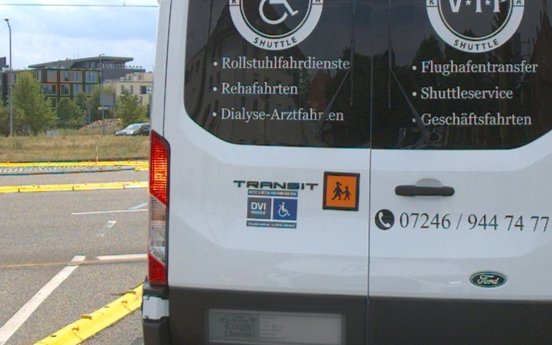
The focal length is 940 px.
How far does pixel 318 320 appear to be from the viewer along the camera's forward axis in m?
3.94

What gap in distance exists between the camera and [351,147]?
12.6ft

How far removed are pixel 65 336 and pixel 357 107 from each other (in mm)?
3262

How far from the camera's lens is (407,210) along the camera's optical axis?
3.81 meters

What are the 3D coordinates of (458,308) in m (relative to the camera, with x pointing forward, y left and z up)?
(3.76, -0.72, -0.51)

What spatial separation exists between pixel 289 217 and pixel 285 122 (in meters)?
0.39

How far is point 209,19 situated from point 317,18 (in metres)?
0.47

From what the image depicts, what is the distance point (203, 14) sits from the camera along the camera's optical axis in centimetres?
398

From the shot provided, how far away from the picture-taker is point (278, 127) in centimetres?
400

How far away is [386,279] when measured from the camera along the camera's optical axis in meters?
3.79

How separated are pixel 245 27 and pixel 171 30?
1.28 ft

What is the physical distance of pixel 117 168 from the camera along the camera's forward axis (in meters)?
23.6

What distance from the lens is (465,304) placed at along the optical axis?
3773 millimetres

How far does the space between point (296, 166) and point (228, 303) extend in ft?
1.96

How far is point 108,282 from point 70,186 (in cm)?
979

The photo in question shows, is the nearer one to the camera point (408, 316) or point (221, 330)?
point (408, 316)

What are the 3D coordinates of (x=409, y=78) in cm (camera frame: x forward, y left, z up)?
(383, -54, 36)

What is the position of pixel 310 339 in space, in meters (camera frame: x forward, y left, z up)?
(3.77, -0.14, -0.63)

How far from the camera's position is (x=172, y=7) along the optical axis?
4016 millimetres
